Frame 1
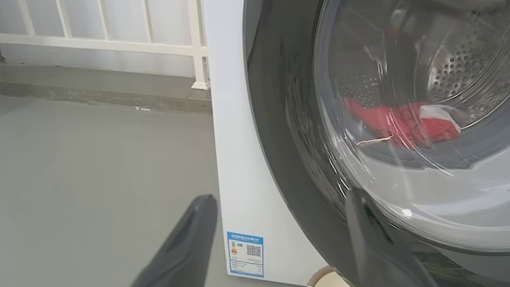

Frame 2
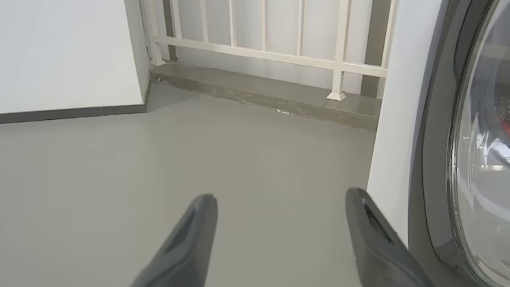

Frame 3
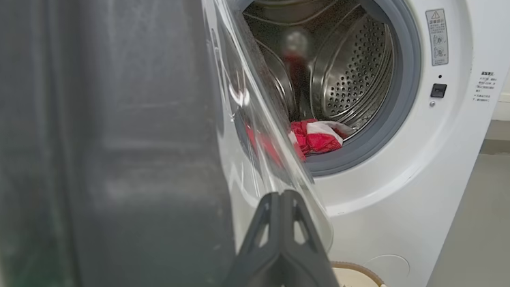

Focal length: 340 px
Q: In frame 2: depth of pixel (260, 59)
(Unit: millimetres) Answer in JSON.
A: {"estimate_mm": 1396}
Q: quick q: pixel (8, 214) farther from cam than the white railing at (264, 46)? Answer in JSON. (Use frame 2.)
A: {"estimate": false}
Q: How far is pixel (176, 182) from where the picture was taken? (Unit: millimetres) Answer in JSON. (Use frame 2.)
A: {"estimate_mm": 923}
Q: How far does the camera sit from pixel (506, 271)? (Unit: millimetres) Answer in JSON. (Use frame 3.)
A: {"estimate_mm": 708}
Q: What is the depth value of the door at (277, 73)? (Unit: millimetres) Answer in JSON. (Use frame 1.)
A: {"estimate_mm": 381}
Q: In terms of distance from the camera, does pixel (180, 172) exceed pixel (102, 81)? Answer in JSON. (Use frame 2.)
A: {"estimate": false}
